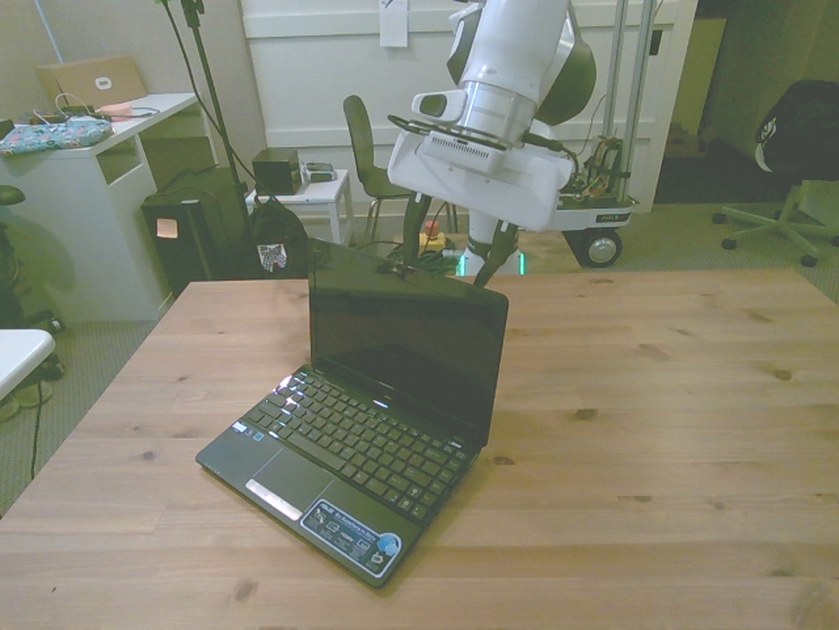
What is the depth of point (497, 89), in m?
0.515
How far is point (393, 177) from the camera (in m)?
0.599
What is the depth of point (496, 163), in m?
0.553
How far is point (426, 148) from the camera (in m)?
0.581
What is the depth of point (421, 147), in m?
0.583
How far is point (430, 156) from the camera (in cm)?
57.8
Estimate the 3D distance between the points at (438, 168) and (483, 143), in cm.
6.0
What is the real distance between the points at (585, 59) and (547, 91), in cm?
5.6
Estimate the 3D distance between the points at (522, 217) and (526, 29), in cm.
18.1
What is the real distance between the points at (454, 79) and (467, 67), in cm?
4.7
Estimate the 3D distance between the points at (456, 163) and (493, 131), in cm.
5.9
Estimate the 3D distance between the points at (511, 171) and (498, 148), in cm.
2.8
